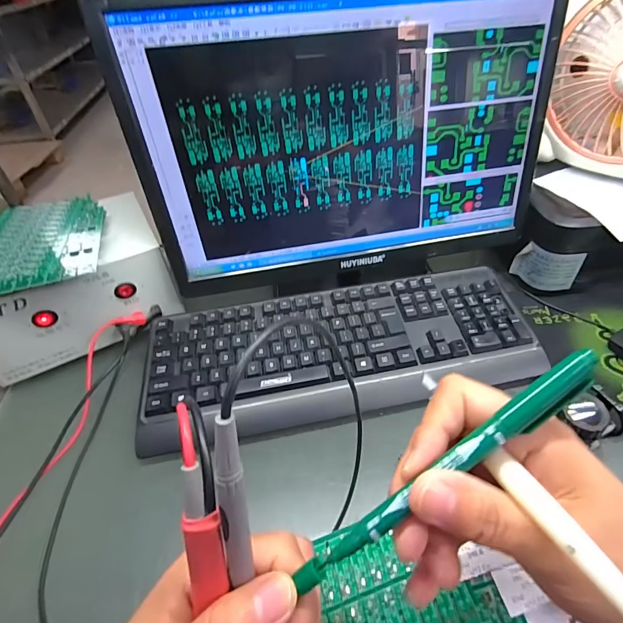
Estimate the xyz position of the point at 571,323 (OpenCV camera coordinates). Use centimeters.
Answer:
(33.3, 1.4, 47.7)

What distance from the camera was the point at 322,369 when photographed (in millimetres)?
426

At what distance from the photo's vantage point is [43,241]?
43.0cm

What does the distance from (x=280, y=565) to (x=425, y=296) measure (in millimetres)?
362

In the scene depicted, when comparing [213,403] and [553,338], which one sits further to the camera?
[553,338]

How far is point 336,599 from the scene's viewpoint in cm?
23.8

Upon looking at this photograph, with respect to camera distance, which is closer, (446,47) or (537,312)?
(446,47)

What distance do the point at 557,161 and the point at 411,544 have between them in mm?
550

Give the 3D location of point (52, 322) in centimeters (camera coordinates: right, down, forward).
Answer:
(-27.5, 0.8, 44.4)

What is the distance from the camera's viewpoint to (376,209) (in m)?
0.789

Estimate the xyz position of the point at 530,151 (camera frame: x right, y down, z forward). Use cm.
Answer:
(25.8, -18.8, 42.3)

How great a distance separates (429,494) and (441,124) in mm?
379

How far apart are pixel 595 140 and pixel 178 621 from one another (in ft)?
1.970

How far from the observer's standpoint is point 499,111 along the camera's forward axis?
0.392 meters

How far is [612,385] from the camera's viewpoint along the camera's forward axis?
41.4cm

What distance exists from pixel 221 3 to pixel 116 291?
0.314 meters

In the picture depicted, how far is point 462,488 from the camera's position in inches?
5.83

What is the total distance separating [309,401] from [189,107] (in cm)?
30.7

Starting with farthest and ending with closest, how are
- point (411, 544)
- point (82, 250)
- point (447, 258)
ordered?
point (447, 258)
point (82, 250)
point (411, 544)

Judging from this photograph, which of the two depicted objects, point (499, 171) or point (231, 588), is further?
point (499, 171)

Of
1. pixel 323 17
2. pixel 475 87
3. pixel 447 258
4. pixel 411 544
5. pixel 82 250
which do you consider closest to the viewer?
pixel 411 544

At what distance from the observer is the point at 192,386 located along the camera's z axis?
0.424m

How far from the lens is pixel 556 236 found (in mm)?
443
